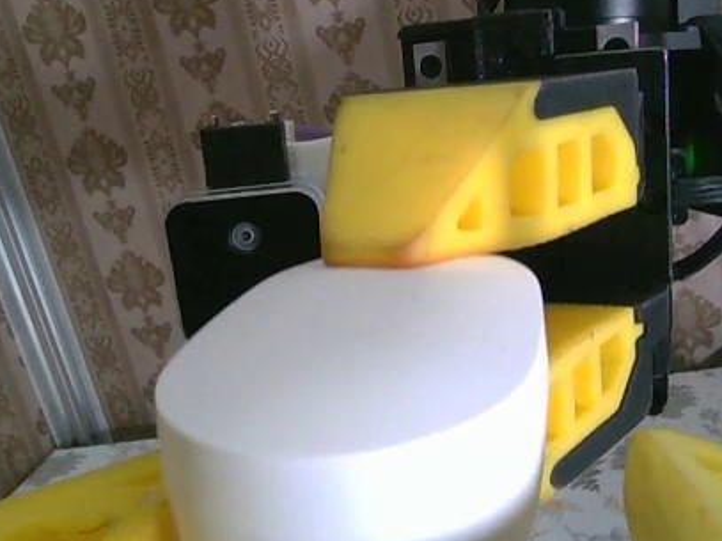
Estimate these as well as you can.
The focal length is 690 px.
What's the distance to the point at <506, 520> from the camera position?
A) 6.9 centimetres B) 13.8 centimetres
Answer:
A
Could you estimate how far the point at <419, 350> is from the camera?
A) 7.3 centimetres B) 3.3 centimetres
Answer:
A
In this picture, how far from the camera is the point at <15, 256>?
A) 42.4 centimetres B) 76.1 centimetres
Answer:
B
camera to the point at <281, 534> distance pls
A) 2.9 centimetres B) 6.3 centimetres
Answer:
B
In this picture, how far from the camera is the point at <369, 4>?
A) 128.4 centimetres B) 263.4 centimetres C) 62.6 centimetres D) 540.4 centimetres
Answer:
C
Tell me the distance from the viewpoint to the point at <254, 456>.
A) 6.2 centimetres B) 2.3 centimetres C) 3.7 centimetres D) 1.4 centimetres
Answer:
A
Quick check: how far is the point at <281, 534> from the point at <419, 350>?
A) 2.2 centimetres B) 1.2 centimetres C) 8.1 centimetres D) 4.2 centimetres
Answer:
A
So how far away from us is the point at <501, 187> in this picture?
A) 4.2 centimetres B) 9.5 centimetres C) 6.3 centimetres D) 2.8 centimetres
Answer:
B
